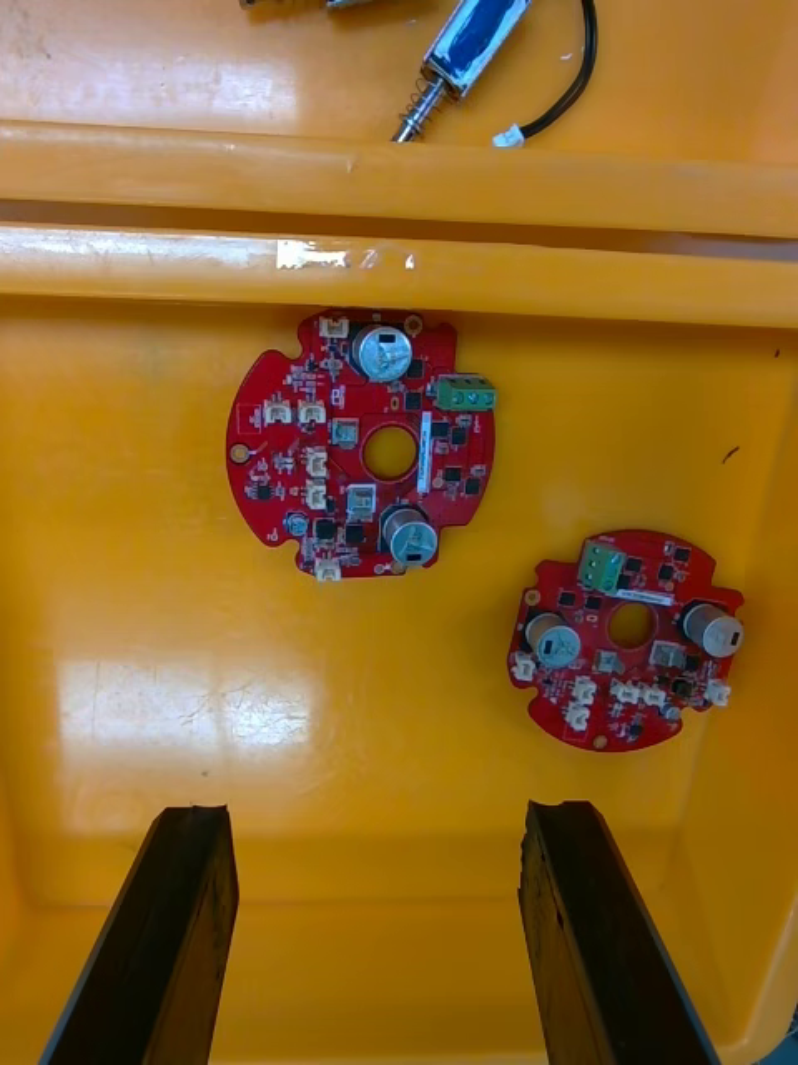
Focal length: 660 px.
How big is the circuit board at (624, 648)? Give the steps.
Physical span ≈ 9.0 cm
Edge pixels: (601, 751), (651, 533)
Apparent span = √((651 − 601)² + (751 − 533)²) = 224 px
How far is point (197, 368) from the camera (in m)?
0.216
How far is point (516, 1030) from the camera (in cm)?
26.4
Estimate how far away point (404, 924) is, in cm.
29.9
